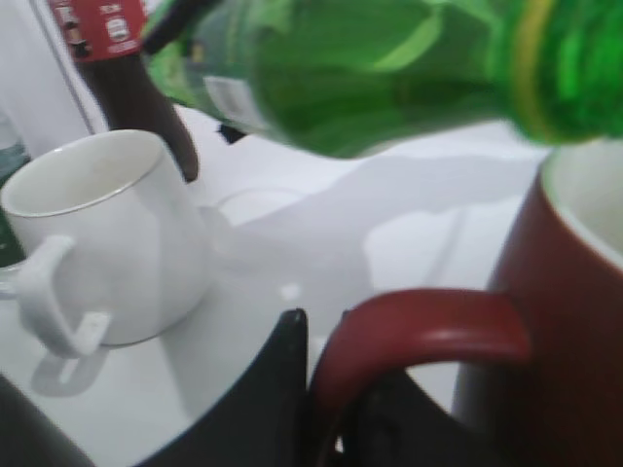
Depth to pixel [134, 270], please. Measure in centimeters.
approximately 24.0 centimeters
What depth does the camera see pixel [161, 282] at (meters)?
approximately 0.251 meters
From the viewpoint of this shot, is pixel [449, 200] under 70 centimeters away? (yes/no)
yes
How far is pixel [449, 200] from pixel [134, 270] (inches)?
approximately 7.9 inches
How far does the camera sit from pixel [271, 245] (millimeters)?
approximately 311 millimeters
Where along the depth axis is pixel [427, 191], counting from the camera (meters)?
approximately 0.332 meters
